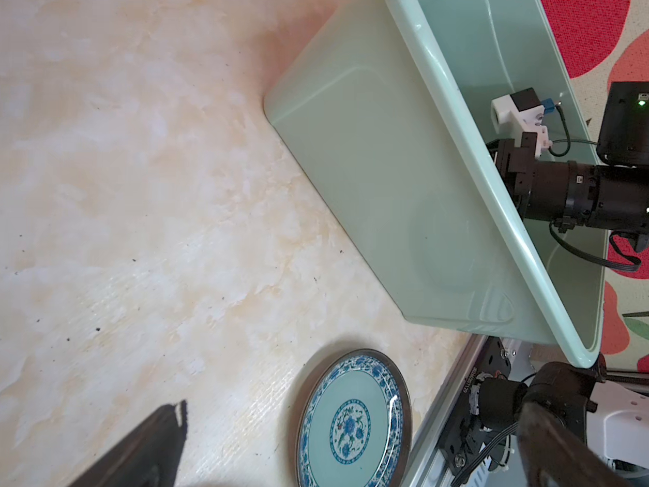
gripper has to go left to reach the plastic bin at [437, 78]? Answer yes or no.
no
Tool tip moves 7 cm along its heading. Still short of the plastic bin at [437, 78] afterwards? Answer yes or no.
yes
